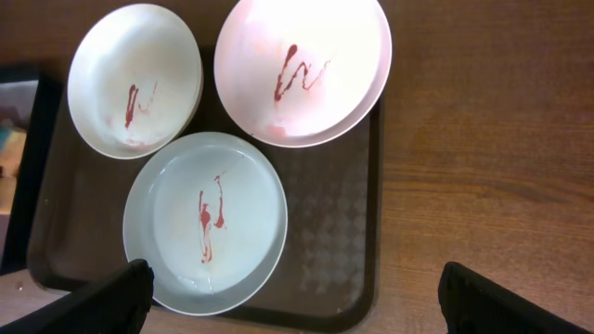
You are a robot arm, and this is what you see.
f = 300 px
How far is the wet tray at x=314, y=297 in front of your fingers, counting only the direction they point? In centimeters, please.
13.9

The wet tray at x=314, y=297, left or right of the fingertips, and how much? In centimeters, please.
right by 1.8

